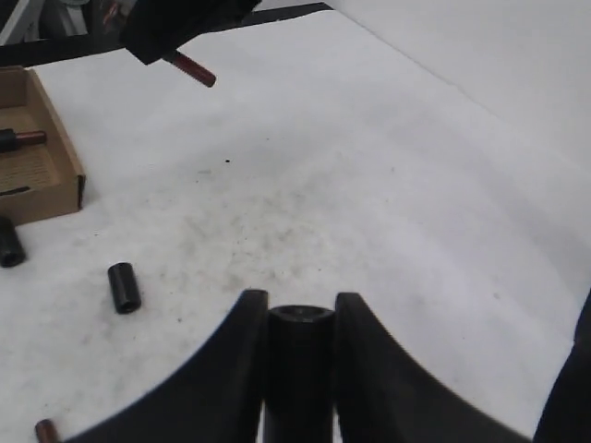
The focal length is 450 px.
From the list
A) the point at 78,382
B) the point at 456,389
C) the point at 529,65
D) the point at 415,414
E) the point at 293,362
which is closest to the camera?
the point at 415,414

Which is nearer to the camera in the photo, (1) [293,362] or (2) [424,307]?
(1) [293,362]

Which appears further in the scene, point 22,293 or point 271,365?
point 22,293

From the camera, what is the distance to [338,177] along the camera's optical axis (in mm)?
518

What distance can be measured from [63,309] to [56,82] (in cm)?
28.6

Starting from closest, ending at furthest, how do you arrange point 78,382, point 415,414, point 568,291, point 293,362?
point 415,414 < point 293,362 < point 78,382 < point 568,291

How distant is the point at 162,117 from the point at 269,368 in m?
0.443

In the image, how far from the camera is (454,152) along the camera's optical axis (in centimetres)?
62.5

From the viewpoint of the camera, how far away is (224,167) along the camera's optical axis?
1.562ft

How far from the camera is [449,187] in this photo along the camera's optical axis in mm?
564

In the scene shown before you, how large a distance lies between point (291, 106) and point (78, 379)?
408mm

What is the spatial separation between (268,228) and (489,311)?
0.739 ft

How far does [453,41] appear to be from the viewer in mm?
743

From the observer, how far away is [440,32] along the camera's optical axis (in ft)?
2.474

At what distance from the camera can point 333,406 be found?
4.33 inches

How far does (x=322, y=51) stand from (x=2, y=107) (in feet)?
1.519

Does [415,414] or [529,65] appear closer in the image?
[415,414]

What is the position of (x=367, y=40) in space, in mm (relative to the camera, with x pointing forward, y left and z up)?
(821, -127, 290)

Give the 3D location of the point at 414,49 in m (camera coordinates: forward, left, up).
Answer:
(0.801, -0.206, 0.266)

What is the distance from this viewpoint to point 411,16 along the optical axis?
0.782 metres

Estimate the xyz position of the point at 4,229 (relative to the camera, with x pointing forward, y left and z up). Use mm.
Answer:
(339, 215, -20)

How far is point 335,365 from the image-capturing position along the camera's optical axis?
110mm

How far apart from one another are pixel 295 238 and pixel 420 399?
1.193ft
